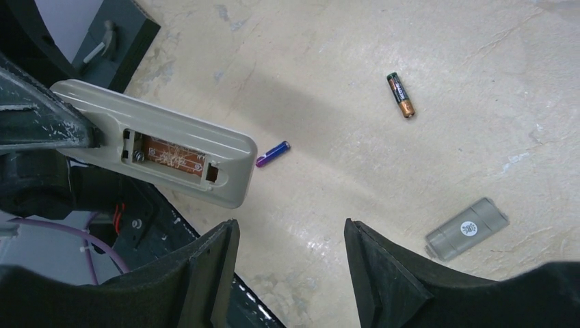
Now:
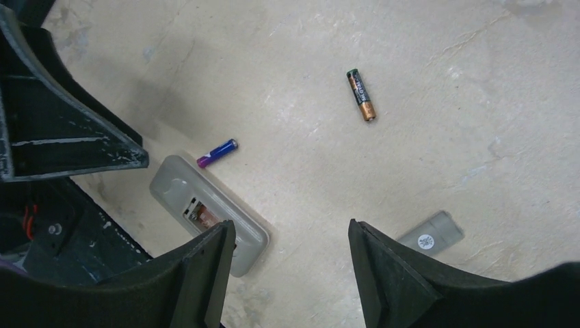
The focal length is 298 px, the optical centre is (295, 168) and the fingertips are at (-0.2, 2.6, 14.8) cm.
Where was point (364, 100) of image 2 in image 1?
[403, 98]
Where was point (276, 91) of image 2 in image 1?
[324, 98]
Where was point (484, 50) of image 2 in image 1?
[519, 45]
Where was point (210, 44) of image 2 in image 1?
[268, 64]
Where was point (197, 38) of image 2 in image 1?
[258, 60]
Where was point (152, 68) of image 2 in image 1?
[221, 88]
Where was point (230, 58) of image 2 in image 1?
[284, 74]
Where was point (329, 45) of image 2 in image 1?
[371, 55]
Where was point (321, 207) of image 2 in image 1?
[365, 199]
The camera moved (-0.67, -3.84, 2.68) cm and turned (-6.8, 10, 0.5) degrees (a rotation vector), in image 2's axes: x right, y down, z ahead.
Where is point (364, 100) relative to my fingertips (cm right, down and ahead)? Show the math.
Match in image 1: (403, 98)
Lens distortion: small
Without the rotation = (403, 98) rotated by (6.8, -10, -0.5) degrees = (349, 63)
Parallax in y = 63 − 100 = -37 px
Pixels from centre = 63 − 168 = -105 px
Depth = (focal length × move down − pixels from centre × move ahead) ÷ parallax = (298 × (-3.84) − (-105) × 2.68) ÷ (-37) = (-1144.32 − (-281.4)) ÷ (-37) = -862.92 ÷ (-37) = 23.3 cm
Right of the camera = (x − centre x) × depth ÷ focal length = (364 − 295) × 23.3 ÷ 298 = 5.4 cm
Down from the camera = (y − centre y) × depth ÷ focal length = (100 − 168) × 23.3 ÷ 298 = -5.3 cm
From the fingertips = (right, down, depth) − fingertips = (5.4, -5.3, 23.3) − (-0.2, 2.6, 14.8) = (5.6, -7.9, 8.5) cm
Between the fingers? no
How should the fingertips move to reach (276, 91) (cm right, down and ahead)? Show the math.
Match in image 1: (324, 98)
Lens distortion: small
Without the rotation = (324, 98) rotated by (6.8, -10, -0.5) degrees = (271, 59)
Parallax in y = 59 − 91 = -32 px
Pixels from centre = 59 − 168 = -109 px
Depth = (focal length × move down − pixels from centre × move ahead) ÷ parallax = (298 × (-3.84) − (-109) × 2.68) ÷ (-32) = (-1144.32 − (-292.12)) ÷ (-32) = -852.2 ÷ (-32) = 26.6 cm
Right of the camera = (x − centre x) × depth ÷ focal length = (276 − 295) × 26.6 ÷ 298 = -1.7 cm
Down from the camera = (y − centre y) × depth ÷ focal length = (91 − 168) × 26.6 ÷ 298 = -6.9 cm
From the fingertips = (right, down, depth) − fingertips = (-1.7, -6.9, 26.6) − (-0.2, 2.6, 14.8) = (-1.5, -9.5, 11.8) cm
Between the fingers? no
